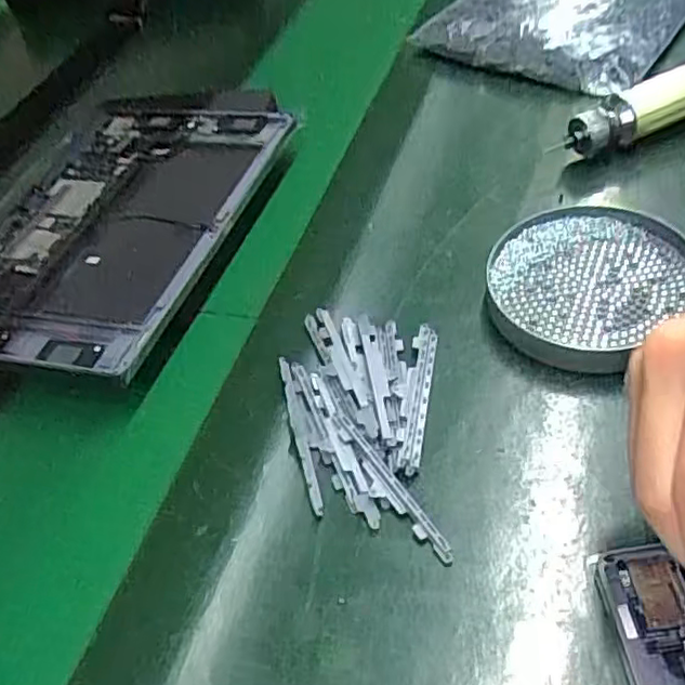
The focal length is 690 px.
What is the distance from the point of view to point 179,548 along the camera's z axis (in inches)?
12.29

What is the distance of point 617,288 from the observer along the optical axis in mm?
372

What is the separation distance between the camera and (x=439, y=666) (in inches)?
10.32

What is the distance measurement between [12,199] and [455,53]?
0.35 m

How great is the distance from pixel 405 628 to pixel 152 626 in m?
0.11

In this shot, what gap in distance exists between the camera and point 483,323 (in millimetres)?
385

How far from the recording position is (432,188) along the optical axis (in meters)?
0.46

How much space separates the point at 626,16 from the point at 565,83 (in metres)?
0.09

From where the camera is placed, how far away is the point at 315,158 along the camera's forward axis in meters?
0.50

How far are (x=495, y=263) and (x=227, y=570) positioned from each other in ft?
0.72

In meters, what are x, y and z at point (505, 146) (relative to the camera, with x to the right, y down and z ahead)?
(0.118, -0.139, 0.496)

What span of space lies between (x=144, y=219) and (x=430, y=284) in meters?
0.19

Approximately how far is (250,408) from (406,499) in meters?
0.10

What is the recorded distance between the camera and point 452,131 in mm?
508

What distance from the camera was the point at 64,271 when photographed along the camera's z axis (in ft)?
1.46

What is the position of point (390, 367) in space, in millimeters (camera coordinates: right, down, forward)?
(26, 14, 364)

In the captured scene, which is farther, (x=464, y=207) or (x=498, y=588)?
(x=464, y=207)

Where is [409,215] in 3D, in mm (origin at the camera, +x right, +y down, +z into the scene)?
(44, -81, 449)

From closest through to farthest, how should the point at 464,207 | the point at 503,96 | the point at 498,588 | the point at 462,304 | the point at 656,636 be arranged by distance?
the point at 656,636, the point at 498,588, the point at 462,304, the point at 464,207, the point at 503,96

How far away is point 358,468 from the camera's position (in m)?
0.32

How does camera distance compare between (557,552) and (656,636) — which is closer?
(656,636)

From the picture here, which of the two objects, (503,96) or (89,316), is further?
(503,96)

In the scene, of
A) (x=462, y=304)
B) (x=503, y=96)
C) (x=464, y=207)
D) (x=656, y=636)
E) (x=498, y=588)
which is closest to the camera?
(x=656, y=636)
